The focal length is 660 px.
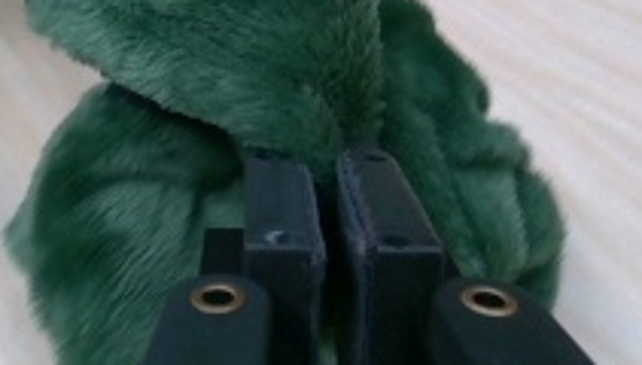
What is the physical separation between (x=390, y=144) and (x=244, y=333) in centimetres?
7.7

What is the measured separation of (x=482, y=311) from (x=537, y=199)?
0.336 feet

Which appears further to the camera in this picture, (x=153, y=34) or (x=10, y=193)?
(x=10, y=193)

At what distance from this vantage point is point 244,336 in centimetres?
6.3

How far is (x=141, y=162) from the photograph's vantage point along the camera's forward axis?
0.117 m

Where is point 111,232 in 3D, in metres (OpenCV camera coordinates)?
(-0.037, 0.009, 0.115)

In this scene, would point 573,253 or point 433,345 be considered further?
point 573,253

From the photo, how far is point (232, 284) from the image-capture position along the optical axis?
0.071m

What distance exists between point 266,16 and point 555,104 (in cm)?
16.7

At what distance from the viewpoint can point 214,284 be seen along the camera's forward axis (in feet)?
0.232

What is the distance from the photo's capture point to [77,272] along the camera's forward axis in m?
0.115

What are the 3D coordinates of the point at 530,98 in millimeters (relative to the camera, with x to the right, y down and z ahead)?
(73, -30, 241)

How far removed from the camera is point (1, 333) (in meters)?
0.187

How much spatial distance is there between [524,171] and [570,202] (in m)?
0.059

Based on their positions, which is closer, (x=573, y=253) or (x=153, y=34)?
(x=153, y=34)

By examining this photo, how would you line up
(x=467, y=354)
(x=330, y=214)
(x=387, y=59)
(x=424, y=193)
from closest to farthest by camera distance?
(x=467, y=354)
(x=330, y=214)
(x=424, y=193)
(x=387, y=59)

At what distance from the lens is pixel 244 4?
3.89 inches

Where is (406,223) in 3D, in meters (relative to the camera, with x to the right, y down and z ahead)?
(0.010, 0.005, 0.080)

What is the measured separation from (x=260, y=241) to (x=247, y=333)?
0.014 m

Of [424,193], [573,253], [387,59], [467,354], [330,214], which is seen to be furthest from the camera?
[573,253]

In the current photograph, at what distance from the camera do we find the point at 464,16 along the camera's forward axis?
0.267 m

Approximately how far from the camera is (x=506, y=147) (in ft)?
0.507

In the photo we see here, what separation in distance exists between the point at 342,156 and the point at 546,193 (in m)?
0.085
